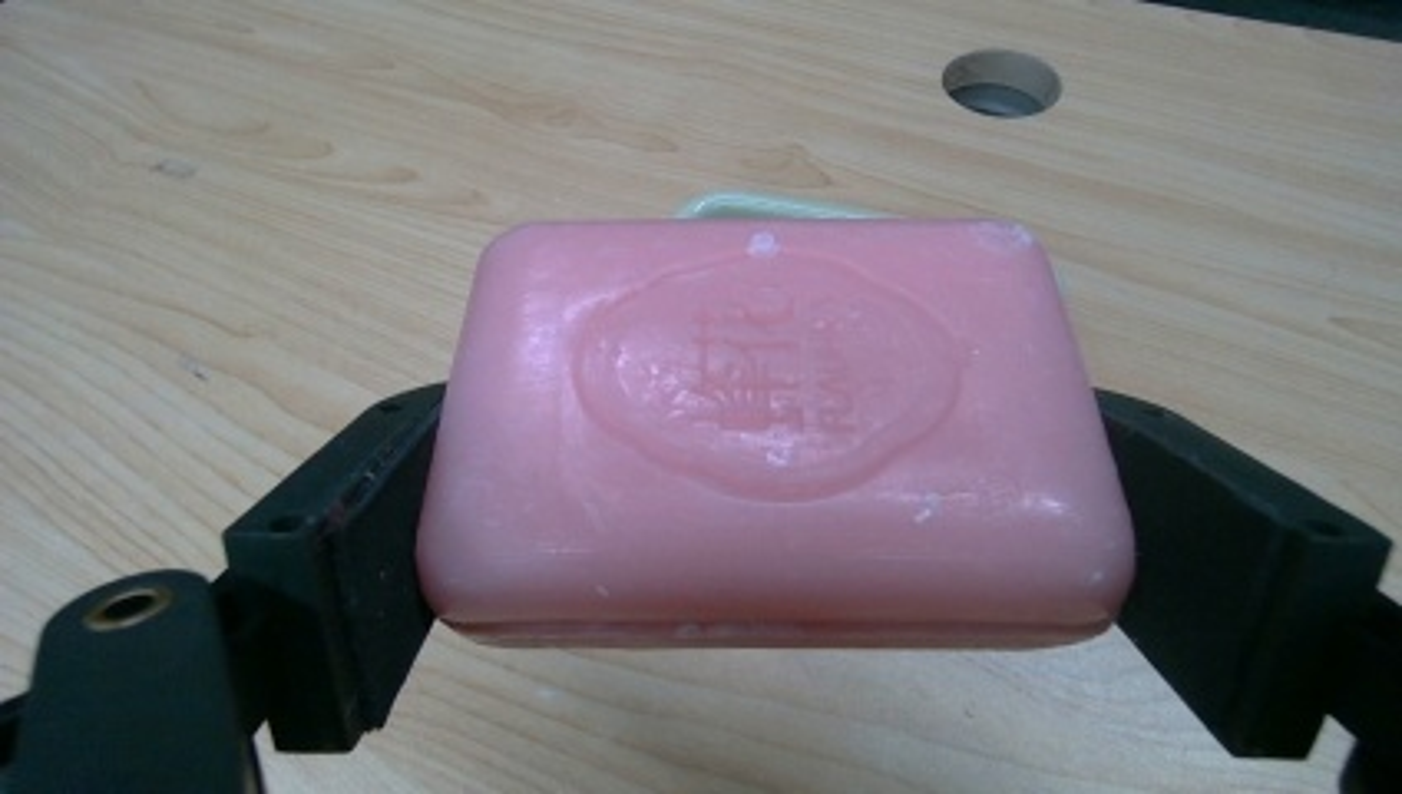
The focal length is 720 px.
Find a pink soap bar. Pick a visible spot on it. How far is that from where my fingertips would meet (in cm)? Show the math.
Where the fingertips would meet: pixel (756, 438), depth ~ 11.2 cm
Pink soap bar: pixel (772, 454), depth ~ 7.6 cm
Ahead = object depth - fingertip depth = 7.6 - 11.2 = -3.6 cm
Right of the fingertips ~ -0.1 cm
Down from the fingertips ~ 0.0 cm
Total distance = sqrt(ahead**2 + right**2 + down**2) = sqrt((-3.6)**2 + (-0.1)**2 + 0.0**2) = 3.6 cm
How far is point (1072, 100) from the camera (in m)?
0.305
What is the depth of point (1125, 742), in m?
0.171
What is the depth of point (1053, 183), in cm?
27.7
